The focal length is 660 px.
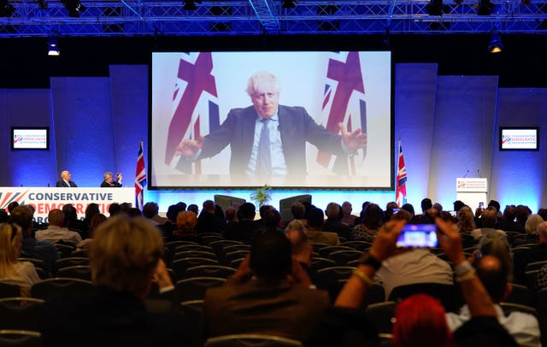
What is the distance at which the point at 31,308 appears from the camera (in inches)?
138

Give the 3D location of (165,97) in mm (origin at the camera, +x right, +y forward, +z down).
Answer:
(-2652, 16109, -1855)

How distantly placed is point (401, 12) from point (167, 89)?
5.97 m

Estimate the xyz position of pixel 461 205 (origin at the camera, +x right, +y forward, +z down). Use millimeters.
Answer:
(3087, 10805, 527)

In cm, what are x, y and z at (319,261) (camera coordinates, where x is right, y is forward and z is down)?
(38, 548, 74)

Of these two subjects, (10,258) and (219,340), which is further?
(10,258)

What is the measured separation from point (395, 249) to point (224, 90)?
1400 cm

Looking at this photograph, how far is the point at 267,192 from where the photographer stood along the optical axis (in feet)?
51.8

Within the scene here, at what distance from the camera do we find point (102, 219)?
7027 millimetres

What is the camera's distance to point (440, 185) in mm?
16766

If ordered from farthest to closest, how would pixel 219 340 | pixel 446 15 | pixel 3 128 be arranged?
pixel 3 128 → pixel 446 15 → pixel 219 340

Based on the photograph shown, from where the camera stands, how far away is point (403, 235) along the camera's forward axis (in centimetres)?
235

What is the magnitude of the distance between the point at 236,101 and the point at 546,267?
1191 centimetres

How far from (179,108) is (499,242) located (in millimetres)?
13484

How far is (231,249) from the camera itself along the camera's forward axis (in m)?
6.42

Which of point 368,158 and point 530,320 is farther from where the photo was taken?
point 368,158

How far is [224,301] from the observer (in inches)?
114

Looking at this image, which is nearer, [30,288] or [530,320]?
[530,320]

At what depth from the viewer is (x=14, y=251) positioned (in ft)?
14.6

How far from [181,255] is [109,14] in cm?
1106

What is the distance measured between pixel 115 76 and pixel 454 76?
8673mm

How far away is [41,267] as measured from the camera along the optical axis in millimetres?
5348

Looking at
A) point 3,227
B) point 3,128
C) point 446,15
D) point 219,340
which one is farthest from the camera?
point 3,128
